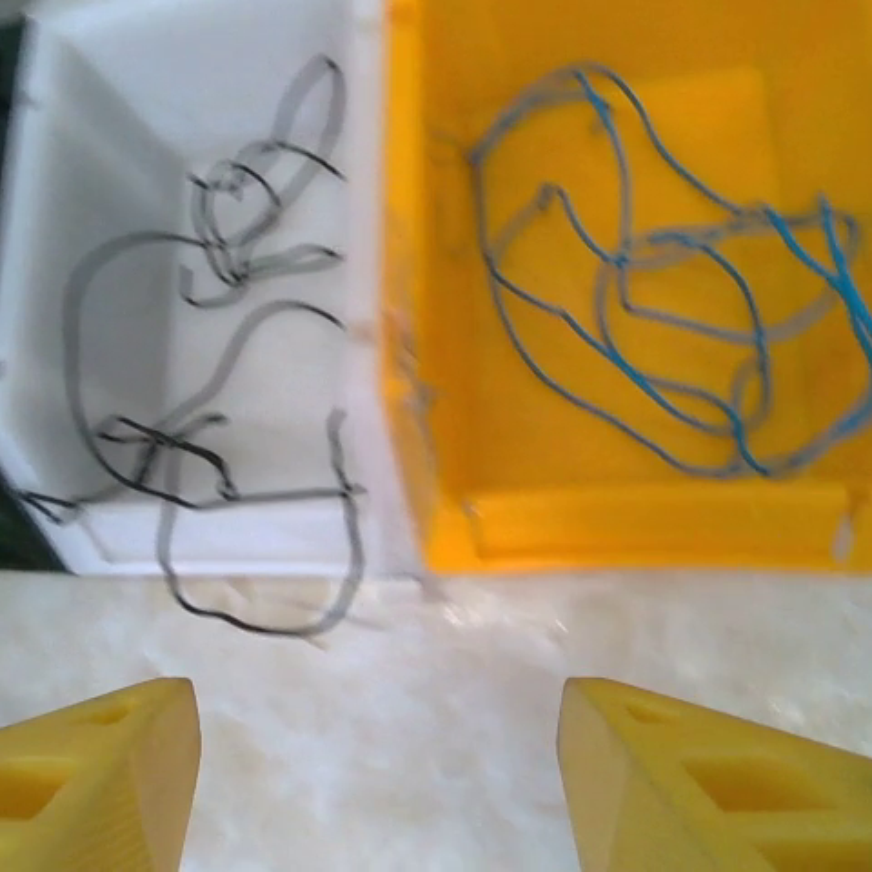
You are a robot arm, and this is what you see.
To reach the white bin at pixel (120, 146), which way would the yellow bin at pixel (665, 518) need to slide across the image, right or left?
left

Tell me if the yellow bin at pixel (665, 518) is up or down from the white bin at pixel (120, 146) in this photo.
down

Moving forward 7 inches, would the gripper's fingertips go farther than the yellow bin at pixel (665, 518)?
yes

